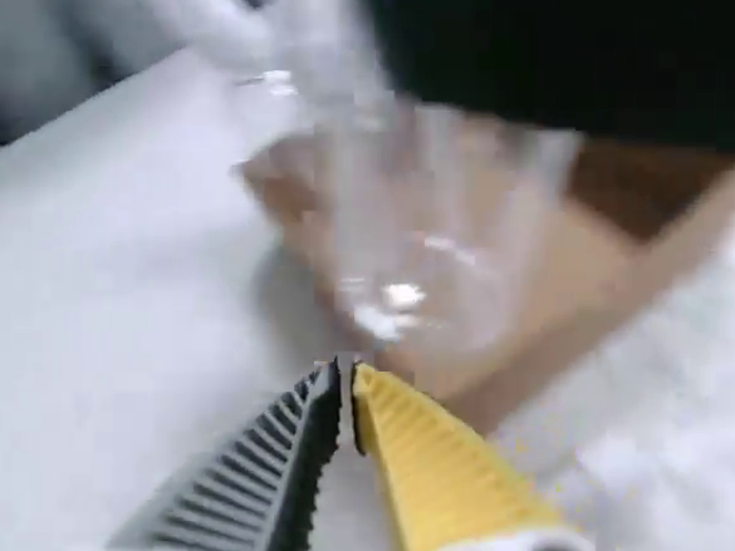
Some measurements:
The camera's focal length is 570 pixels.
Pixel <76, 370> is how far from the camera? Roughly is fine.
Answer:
around 29 centimetres
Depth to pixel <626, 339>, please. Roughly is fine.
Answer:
around 23 centimetres
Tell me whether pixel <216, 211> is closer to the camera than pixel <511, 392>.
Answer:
nope
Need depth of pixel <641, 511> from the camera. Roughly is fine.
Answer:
around 18 centimetres
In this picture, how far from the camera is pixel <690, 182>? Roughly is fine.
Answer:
around 25 centimetres
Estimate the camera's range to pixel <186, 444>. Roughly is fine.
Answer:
around 24 centimetres
